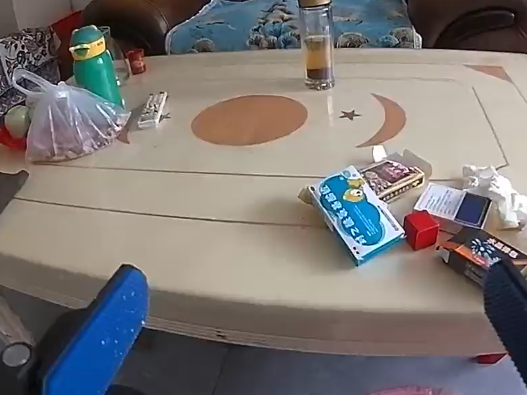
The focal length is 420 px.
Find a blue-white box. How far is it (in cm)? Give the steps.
Position in the image: (357, 218)
Edges: (332, 230), (377, 197)
Apparent size = √((377 − 332)² + (230 − 197)²) = 56 px
Real size ≈ 6.3 cm
Depth = focal length × real size / apparent size = 420 × 6.3 / 56 = 47.2 cm
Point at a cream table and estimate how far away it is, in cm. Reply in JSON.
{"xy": [211, 211], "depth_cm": 52.2}
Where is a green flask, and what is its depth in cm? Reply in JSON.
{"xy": [94, 66], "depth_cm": 68.8}
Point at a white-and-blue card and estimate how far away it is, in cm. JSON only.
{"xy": [455, 204], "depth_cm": 47.2}
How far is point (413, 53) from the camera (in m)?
1.001
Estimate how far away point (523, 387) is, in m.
0.683
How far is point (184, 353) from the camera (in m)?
0.824
